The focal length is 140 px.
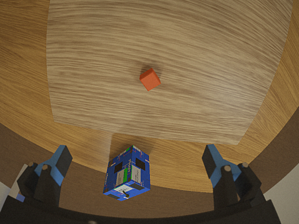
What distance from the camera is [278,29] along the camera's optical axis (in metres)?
0.16

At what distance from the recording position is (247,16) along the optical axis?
15.4 centimetres

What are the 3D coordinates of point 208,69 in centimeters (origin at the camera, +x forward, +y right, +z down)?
(20.6, 9.4, -6.8)

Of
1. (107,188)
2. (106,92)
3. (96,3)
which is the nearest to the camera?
(96,3)

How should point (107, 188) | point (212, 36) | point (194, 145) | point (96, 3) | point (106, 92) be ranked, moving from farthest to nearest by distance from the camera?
point (194, 145)
point (107, 188)
point (106, 92)
point (212, 36)
point (96, 3)

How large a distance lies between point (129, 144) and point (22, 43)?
29.1cm

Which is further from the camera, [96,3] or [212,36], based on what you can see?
[212,36]

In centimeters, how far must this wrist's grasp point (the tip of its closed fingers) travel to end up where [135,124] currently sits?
15.6

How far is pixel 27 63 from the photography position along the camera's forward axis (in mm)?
181

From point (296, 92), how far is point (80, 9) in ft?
1.64

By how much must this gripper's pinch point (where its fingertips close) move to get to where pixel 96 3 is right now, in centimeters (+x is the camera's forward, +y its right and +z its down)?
(4.5, -6.1, -18.1)

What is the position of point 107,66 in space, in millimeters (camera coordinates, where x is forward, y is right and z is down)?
(199, -62, -69)

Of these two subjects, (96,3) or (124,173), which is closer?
(96,3)

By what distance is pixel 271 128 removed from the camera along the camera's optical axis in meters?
0.29

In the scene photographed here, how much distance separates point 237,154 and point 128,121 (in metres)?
0.31

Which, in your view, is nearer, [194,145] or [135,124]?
[135,124]

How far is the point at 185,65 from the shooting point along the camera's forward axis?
0.664 ft

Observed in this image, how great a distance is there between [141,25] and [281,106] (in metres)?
0.38

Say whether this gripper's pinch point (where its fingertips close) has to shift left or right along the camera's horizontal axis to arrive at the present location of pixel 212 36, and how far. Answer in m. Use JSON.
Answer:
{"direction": "right", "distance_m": 0.105}

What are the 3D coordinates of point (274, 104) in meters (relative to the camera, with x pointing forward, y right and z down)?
(0.248, 0.297, -0.018)

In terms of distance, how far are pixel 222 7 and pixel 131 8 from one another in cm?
13.4

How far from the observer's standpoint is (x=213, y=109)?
9.74 inches

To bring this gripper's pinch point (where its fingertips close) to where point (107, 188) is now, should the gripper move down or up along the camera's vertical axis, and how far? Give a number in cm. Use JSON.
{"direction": "down", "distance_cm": 11.9}

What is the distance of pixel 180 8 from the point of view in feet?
0.51

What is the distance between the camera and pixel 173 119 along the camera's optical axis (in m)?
0.26

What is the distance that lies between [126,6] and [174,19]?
0.07 metres

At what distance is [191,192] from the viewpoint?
71.85 inches
